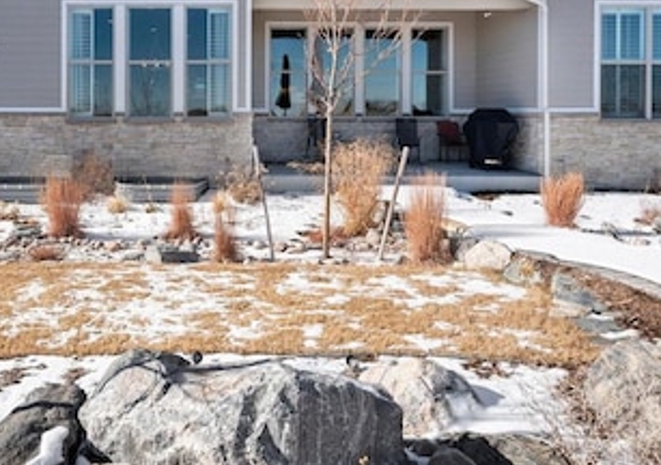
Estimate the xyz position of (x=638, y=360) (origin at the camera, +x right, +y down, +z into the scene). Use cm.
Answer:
(155, 63, 374)

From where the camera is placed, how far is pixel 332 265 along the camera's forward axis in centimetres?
654

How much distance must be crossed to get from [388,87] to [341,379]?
11031 millimetres

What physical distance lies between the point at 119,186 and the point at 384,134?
5.99 metres

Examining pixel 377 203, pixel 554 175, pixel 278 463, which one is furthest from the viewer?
pixel 554 175

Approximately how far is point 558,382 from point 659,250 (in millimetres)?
4229

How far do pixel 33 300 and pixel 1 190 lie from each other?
4919 mm

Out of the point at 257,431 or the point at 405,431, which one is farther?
the point at 405,431

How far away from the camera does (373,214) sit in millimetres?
8005

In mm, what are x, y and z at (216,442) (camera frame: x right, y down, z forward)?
(-487, 846, 2569)

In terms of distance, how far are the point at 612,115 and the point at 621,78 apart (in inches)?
26.8

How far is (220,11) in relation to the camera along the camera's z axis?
9900 millimetres

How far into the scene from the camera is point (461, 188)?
35.5 ft

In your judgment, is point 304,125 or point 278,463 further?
point 304,125

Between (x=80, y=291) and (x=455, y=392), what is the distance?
3.28 metres

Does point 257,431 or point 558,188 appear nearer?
point 257,431

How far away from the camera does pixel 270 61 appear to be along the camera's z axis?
12.8 m

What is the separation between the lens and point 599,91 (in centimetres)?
1182

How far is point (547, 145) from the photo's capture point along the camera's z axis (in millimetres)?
11741

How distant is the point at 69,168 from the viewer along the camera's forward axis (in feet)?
31.4

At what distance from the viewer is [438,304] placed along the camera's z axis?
5.34 meters

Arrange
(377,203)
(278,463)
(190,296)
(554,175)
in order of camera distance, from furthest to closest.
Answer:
1. (554,175)
2. (377,203)
3. (190,296)
4. (278,463)

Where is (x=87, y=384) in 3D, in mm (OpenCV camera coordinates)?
(-1392, 866, 3371)
